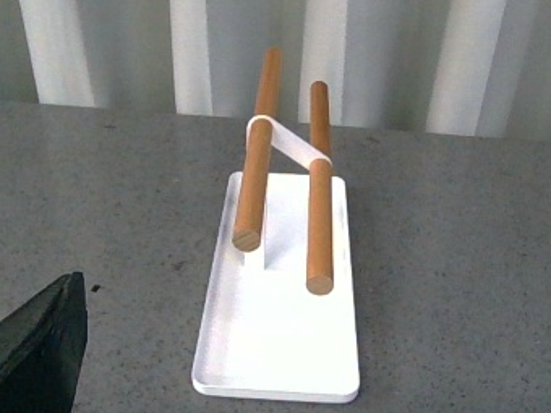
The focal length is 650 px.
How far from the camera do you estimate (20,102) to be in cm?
73.4

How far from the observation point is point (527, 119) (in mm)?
732

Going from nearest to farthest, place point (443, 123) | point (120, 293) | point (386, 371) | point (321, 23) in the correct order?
point (386, 371), point (120, 293), point (321, 23), point (443, 123)

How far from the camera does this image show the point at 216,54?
66.6 cm

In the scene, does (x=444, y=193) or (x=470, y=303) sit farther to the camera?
(x=444, y=193)

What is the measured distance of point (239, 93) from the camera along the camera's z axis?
0.713 meters

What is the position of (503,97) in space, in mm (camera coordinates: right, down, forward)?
(247, -118, 691)

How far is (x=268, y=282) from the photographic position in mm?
504

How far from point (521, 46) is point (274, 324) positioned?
403mm

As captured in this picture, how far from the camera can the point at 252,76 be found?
708 millimetres

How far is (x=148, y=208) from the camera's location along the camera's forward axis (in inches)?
22.85

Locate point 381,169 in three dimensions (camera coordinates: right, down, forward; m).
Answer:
(0.107, -0.038, 0.649)

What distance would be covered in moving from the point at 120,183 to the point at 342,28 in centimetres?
26.3

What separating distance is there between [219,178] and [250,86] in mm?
144

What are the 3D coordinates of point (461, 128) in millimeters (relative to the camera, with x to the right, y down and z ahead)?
(205, -86, 708)

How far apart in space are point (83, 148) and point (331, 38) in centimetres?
27.6

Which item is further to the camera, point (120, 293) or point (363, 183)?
point (363, 183)

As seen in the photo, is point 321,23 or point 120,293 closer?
point 120,293

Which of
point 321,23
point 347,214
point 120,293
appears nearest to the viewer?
point 120,293

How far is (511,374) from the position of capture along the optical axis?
443 millimetres

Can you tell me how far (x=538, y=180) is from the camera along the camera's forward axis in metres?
0.646

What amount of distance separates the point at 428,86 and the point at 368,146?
0.329ft

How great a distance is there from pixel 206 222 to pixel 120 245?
0.248ft
